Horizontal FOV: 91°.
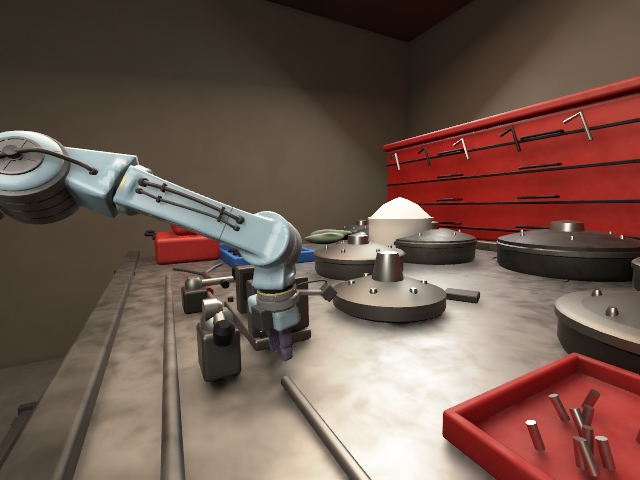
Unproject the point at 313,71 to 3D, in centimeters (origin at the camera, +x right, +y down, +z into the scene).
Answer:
(-6.5, -169.2, 315.5)

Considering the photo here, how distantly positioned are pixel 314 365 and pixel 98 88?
9.229 feet

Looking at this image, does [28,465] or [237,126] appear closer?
[28,465]

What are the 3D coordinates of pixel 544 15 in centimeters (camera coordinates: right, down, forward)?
(173.1, -173.1, 242.2)

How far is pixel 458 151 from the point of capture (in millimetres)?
2223

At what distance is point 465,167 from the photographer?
2.248m

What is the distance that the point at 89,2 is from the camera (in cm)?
229.6

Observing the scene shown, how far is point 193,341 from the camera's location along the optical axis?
0.647 meters

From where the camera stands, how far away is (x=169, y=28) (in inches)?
100.16

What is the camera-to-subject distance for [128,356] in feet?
1.922

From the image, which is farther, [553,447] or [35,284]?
[35,284]

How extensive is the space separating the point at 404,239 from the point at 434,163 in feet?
4.255

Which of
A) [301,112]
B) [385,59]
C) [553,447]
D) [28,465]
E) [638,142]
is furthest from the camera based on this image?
[385,59]

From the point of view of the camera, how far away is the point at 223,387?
48.0 centimetres

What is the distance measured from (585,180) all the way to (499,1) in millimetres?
2071

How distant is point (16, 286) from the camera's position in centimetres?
224.7

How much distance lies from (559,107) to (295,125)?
2137 millimetres

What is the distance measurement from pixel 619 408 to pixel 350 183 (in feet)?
10.458

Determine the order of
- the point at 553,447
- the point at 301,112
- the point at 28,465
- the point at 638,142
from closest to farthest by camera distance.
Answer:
the point at 28,465 → the point at 553,447 → the point at 638,142 → the point at 301,112

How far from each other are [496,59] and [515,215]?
1689 millimetres

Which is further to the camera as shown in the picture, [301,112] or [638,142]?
[301,112]

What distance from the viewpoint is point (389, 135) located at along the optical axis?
3.666 m

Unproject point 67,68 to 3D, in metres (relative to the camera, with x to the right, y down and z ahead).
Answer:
(-1.825, -1.240, 2.271)
